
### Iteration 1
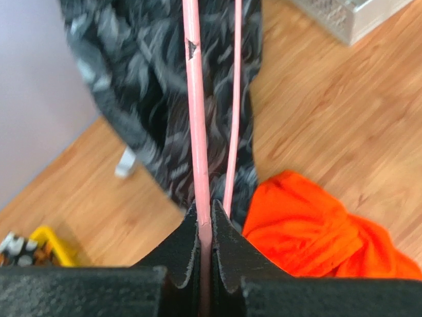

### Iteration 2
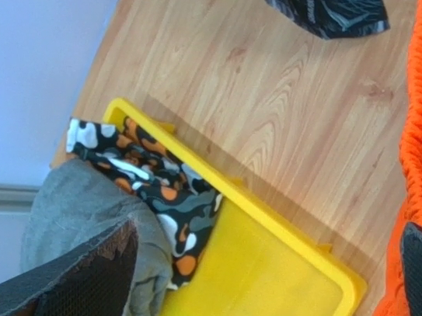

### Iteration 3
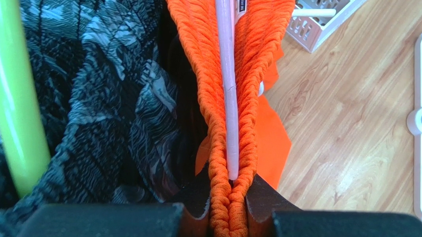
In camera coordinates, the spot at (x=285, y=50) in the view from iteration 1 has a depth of 66cm.
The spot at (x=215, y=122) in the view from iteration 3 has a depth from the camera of 11cm.
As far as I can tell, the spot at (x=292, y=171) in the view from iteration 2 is 51cm from the camera.
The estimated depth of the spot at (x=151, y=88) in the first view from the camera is 31cm.
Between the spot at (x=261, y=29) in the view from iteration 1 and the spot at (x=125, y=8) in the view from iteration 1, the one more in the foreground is the spot at (x=125, y=8) in the view from iteration 1.
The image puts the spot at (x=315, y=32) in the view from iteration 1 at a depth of 66cm.
